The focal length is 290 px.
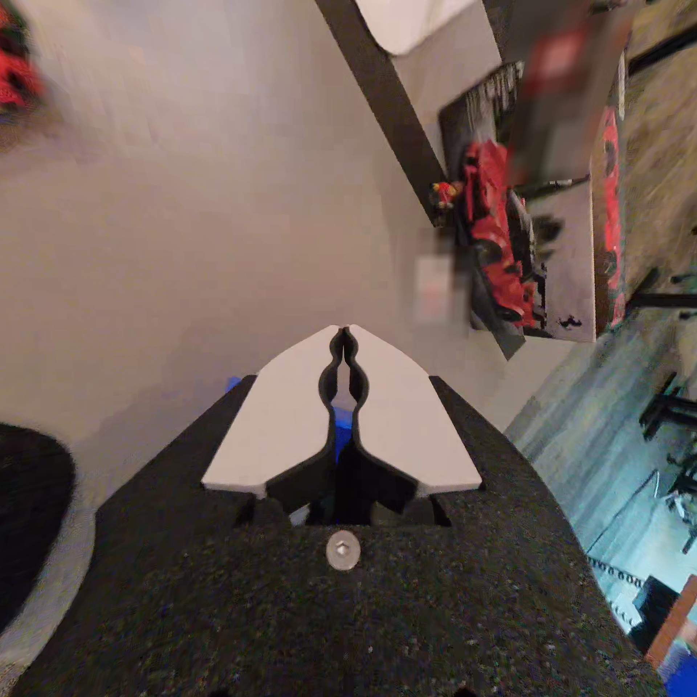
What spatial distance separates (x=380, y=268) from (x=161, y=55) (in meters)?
0.243

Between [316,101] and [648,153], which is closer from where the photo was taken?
[316,101]

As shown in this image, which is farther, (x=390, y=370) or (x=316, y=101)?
(x=316, y=101)

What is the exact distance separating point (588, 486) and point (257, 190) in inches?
110.24

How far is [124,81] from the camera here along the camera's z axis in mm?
212

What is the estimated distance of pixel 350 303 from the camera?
1.045 feet

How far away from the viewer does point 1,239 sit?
0.653 ft

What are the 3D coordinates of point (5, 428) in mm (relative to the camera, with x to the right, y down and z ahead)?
(-244, 57, 208)

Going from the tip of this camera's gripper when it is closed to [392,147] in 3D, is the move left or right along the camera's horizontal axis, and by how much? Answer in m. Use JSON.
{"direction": "right", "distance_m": 0.049}

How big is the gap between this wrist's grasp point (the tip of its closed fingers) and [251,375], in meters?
0.060

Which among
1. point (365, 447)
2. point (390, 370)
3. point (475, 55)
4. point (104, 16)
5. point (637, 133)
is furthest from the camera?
point (637, 133)

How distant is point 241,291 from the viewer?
0.884 feet

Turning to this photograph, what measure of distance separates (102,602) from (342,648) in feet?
0.128

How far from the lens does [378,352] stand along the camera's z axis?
0.107 meters

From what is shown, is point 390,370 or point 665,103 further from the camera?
point 665,103

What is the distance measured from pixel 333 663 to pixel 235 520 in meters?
0.029

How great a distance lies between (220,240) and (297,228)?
0.071 m

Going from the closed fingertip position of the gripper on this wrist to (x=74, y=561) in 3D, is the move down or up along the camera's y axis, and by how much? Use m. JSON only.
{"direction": "down", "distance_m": 0.190}

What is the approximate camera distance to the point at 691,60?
1698 mm

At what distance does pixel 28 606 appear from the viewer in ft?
0.790

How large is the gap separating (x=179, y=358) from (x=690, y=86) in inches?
120.77

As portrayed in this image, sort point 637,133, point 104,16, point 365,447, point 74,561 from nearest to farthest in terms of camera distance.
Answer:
point 365,447
point 104,16
point 74,561
point 637,133

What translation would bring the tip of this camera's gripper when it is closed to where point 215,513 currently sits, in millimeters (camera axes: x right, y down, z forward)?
(-25, 42, -86)

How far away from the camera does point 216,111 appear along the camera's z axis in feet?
0.781

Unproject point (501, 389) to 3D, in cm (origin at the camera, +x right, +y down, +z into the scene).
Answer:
(23.7, 6.3, 45.2)

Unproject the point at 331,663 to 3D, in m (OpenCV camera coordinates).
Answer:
(-0.002, 0.042, 0.039)

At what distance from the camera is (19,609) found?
227 mm
